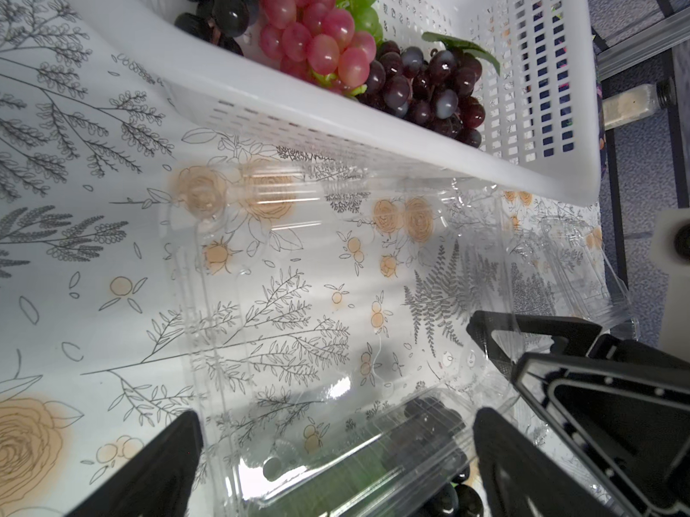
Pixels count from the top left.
Which side of the image would the container at (337, 268) move toward on its way to the white basket at (541, 157), the left or the right?

right

Moving the gripper 60 mm ahead, are its fingertips carried past the container at (337, 268)? Reply YES or NO.

NO

The direction from the white basket at (541, 157) to the container at (337, 268) in the image: down or up?

down

